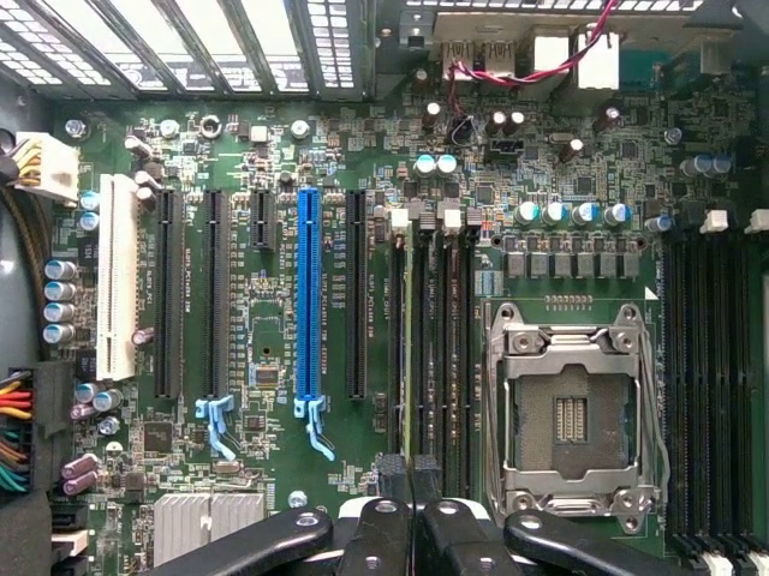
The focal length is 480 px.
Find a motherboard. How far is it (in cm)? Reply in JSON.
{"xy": [316, 291], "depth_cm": 20.4}
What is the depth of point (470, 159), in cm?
21.4
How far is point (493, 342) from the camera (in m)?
0.210
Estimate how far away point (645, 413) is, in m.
0.212
